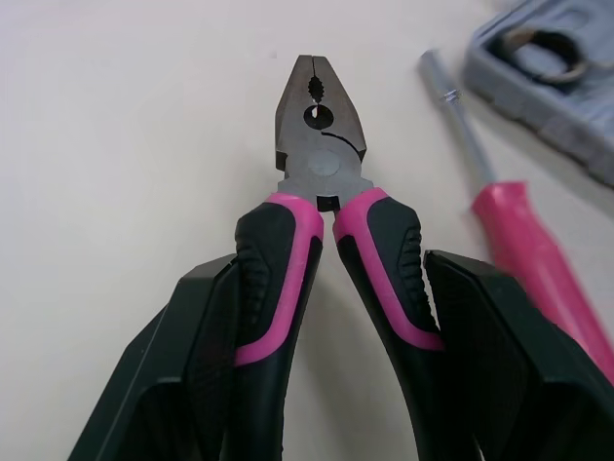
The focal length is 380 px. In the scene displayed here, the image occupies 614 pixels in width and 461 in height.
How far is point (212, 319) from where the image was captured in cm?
6.5

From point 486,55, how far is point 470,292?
0.15 m

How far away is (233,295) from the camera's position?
0.247 ft

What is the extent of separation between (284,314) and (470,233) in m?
0.10

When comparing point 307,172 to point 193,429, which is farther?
point 307,172

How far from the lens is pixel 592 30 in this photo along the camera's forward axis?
176 mm

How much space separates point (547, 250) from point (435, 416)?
0.09 metres

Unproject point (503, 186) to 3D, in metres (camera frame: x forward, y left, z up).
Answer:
(0.145, -0.075, 0.017)

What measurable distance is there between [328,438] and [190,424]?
0.195ft

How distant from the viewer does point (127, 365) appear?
60 mm

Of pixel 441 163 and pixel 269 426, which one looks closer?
pixel 269 426

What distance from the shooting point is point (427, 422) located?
73mm

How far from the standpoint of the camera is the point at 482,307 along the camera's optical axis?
0.07 m

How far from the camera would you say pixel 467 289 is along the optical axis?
0.07 meters

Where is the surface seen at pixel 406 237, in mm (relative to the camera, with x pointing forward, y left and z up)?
(88, -23, -2)

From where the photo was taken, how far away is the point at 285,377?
0.250 feet

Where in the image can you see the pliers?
(324,162)

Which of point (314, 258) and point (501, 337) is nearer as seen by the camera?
point (501, 337)
